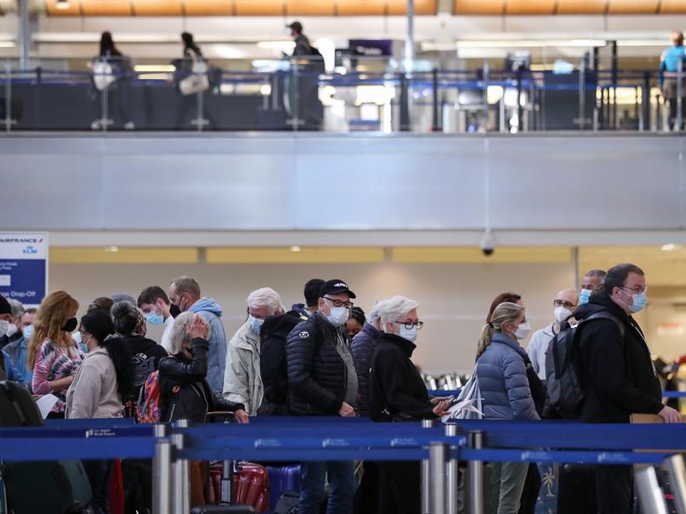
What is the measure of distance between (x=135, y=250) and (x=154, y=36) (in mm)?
10785

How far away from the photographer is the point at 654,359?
40458mm

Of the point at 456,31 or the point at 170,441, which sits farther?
the point at 456,31

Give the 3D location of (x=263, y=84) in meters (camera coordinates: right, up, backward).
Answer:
(-1.11, 2.39, -37.53)

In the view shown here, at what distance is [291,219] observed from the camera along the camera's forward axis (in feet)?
131

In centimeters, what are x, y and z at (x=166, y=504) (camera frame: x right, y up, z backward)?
(-83, -117, -1285)

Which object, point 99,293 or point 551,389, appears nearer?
point 551,389

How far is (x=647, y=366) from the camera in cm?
1568

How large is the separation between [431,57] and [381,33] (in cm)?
1353

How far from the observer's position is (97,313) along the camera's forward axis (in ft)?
59.9

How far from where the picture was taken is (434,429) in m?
14.0

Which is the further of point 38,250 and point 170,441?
point 38,250

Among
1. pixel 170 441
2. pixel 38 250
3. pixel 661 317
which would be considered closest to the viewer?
pixel 170 441

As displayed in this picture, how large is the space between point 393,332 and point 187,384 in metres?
1.33

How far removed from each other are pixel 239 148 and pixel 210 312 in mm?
16924

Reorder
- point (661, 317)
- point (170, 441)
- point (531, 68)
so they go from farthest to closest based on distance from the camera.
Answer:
1. point (661, 317)
2. point (531, 68)
3. point (170, 441)

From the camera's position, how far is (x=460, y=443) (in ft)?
43.5

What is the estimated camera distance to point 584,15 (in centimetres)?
5208

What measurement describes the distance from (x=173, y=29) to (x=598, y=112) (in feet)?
51.0

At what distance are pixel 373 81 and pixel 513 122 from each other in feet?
7.96

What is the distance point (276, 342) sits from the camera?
61.7 ft

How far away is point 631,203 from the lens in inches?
1558

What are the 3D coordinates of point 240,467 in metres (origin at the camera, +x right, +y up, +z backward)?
(-0.70, -1.44, -18.55)
